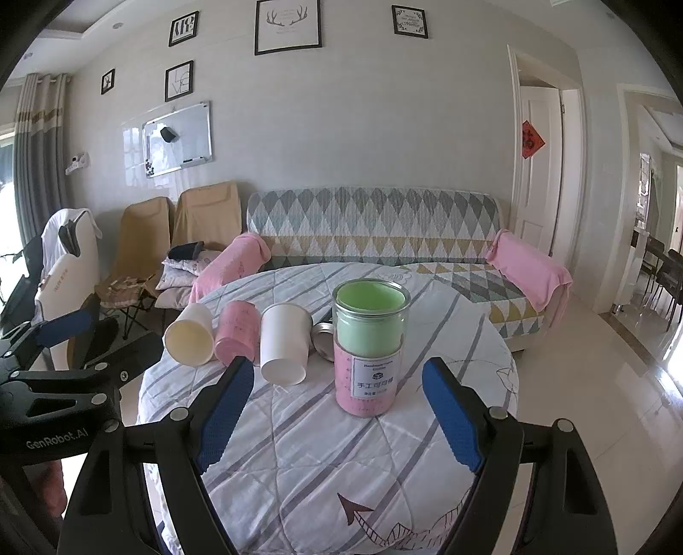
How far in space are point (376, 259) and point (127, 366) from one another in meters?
1.423

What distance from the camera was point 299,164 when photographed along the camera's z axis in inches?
57.04

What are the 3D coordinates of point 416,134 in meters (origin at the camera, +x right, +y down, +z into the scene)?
(0.493, -0.973, 1.361)

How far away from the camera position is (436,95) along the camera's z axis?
1.228m

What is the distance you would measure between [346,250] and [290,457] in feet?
4.269

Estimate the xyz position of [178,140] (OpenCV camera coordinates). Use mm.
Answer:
(-1058, -1019, 1307)

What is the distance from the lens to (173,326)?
294 mm

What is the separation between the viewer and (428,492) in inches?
6.68

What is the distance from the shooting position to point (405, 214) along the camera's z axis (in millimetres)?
1416

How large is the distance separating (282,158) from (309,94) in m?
0.448

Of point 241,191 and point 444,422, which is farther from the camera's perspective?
point 241,191

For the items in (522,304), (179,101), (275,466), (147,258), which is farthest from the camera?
(147,258)

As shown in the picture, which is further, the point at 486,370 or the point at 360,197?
the point at 360,197

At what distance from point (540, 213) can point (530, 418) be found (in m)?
2.122

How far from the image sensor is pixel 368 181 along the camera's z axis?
59.21 inches

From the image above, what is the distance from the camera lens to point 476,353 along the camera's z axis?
0.324 meters

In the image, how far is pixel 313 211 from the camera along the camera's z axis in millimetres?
1416

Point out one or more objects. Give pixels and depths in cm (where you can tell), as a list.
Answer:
- pink-and-green glass jar (370, 349)
- round table (323, 469): 20.0 cm
